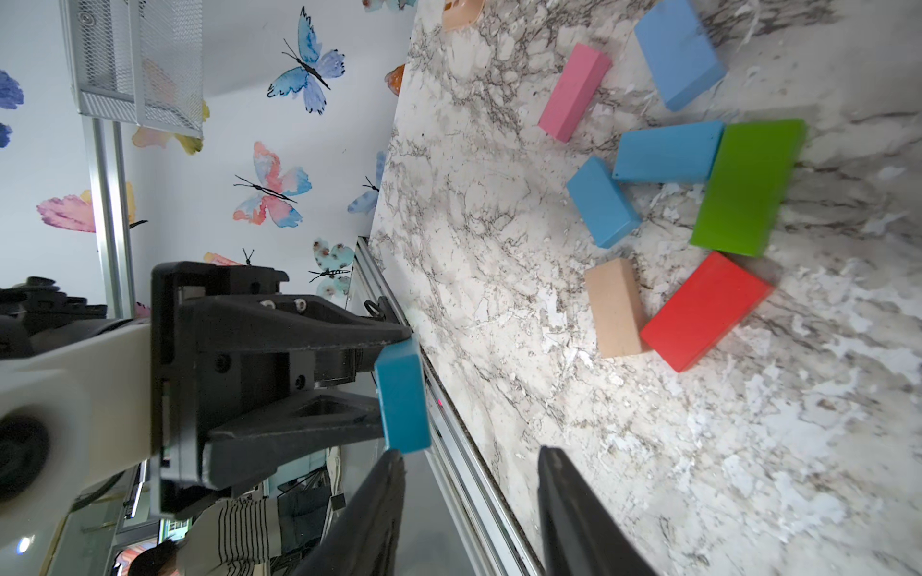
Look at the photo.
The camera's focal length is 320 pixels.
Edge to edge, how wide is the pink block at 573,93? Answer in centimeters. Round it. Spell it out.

Three centimetres.

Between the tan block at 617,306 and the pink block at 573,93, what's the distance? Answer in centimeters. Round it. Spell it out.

Sixteen centimetres.

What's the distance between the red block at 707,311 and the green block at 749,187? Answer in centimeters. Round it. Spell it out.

Six centimetres.

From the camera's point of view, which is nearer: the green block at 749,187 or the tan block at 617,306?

The green block.

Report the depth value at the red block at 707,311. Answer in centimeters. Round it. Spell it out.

Seventeen centimetres.

